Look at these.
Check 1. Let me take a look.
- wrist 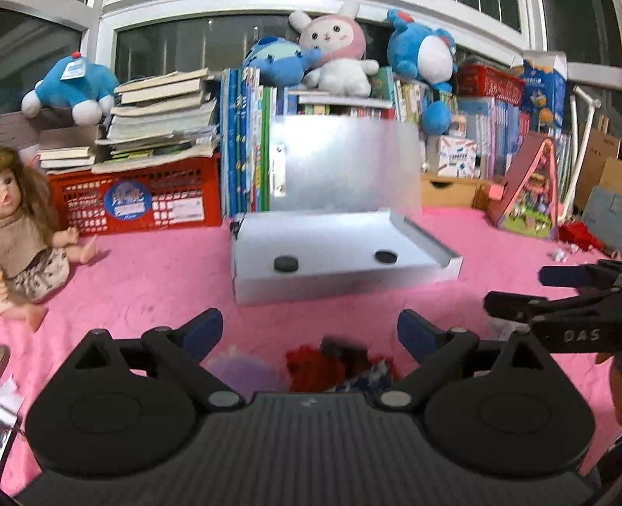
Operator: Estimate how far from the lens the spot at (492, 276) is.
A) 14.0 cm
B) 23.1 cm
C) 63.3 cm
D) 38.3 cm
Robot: D
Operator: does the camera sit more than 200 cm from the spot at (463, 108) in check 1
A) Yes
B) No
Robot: B
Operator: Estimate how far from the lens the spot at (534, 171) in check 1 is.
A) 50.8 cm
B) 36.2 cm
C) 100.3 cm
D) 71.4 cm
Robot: A
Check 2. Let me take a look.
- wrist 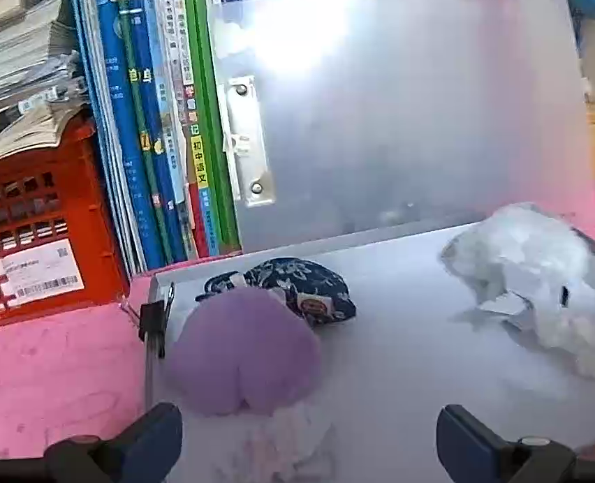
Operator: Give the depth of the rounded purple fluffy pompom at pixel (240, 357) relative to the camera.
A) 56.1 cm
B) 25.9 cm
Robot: B
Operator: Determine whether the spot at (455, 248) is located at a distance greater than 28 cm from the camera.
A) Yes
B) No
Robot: A
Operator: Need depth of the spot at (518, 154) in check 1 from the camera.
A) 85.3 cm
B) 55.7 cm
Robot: B
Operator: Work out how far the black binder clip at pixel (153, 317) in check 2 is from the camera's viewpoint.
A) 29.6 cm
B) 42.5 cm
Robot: A
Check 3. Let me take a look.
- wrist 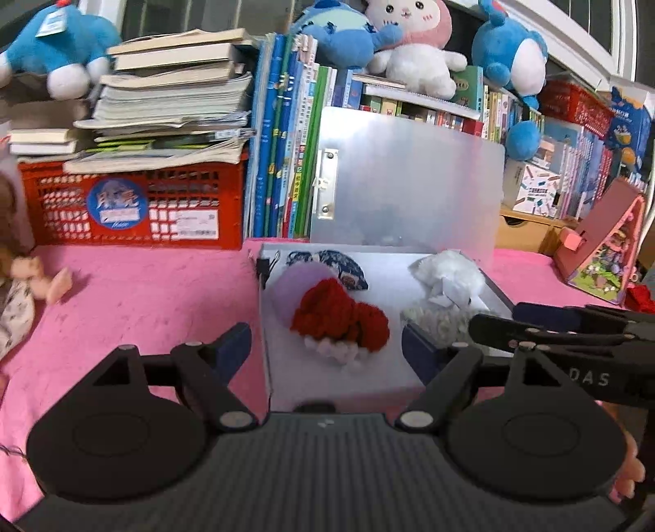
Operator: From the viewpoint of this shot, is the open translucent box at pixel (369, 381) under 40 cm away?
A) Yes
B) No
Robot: A
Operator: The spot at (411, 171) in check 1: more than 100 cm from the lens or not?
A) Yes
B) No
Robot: B
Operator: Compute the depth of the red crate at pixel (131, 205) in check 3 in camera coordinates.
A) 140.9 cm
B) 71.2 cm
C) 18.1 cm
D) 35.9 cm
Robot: D
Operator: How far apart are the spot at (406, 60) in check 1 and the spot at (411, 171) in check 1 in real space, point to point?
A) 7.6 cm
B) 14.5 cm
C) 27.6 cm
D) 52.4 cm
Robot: C
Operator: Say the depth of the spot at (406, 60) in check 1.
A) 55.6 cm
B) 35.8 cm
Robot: A
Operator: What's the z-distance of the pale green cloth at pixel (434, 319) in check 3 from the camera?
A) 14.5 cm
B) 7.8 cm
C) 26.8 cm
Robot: C
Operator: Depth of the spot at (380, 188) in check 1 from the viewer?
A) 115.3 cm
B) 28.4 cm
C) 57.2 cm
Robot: C
